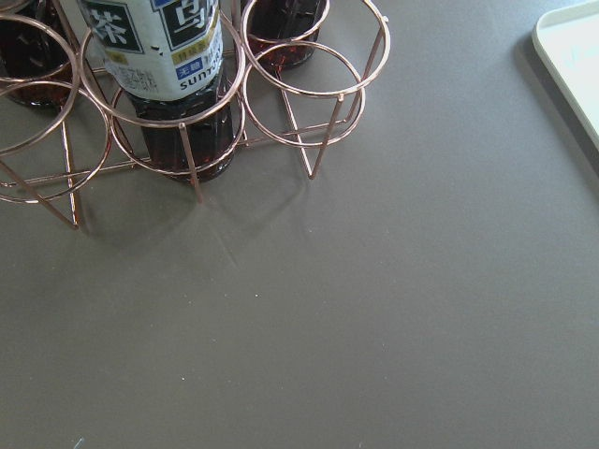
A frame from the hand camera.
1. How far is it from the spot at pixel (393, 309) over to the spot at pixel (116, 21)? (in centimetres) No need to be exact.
I get 25 centimetres.
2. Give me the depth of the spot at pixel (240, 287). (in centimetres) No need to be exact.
It's 32 centimetres away.
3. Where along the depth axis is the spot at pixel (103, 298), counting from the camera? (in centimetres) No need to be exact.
Somewhere near 30 centimetres.
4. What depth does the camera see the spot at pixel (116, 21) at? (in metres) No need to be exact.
I'd say 0.18 metres.
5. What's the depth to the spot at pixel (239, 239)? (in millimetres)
The depth is 328 millimetres.
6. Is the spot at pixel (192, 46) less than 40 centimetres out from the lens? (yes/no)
Yes
